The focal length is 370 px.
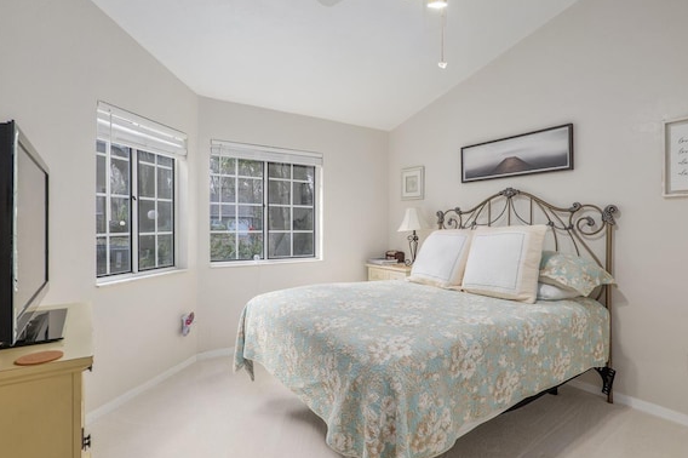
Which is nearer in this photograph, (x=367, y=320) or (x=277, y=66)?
(x=367, y=320)

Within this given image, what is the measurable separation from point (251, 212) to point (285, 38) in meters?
1.65

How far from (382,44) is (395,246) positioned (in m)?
2.24

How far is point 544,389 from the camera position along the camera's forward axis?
6.60 ft

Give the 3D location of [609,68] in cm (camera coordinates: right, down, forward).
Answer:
(184, -111, 252)

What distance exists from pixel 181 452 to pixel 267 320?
79cm

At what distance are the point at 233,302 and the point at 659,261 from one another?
10.8 feet

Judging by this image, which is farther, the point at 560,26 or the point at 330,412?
the point at 560,26

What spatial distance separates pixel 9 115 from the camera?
1783mm

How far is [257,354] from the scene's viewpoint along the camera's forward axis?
237 cm

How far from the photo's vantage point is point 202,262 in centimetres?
335

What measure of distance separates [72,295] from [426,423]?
2.02 metres

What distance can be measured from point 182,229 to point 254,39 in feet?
5.44

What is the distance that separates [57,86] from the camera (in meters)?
2.04

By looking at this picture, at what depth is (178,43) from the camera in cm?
263

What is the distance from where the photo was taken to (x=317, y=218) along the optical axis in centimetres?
403

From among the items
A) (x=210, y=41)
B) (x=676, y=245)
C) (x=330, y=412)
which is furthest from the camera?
(x=210, y=41)

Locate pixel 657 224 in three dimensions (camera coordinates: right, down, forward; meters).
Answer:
(1.99, -0.03, 2.32)

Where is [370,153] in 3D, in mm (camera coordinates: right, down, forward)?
(306, -882, 4305)

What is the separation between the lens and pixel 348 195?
413 centimetres

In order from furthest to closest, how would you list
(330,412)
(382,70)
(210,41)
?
(382,70) → (210,41) → (330,412)

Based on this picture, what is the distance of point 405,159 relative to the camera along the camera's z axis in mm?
4216

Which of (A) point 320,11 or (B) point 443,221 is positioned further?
(B) point 443,221
